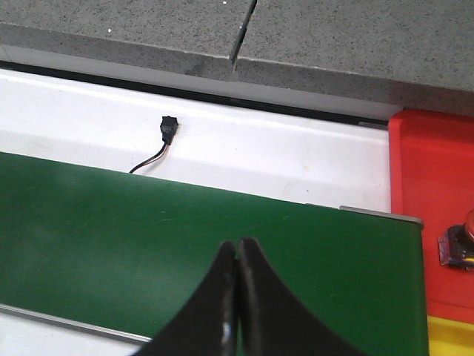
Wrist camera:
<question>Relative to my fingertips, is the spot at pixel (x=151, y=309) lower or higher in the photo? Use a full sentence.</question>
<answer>The spot at pixel (x=151, y=309) is lower in the photo.</answer>
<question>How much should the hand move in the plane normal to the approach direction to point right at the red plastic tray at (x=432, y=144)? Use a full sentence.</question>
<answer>In the gripper's frame, pointing the fingers straight at the red plastic tray at (x=432, y=144) calls for a shift of 25.2 cm to the right and 6.7 cm down.</answer>
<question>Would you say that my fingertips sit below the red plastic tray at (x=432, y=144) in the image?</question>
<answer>Yes.</answer>
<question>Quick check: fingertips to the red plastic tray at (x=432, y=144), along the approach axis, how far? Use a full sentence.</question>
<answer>Measured along the approach axis, the fingertips are short of the red plastic tray by 36.5 cm.</answer>
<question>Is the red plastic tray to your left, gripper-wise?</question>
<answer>No</answer>
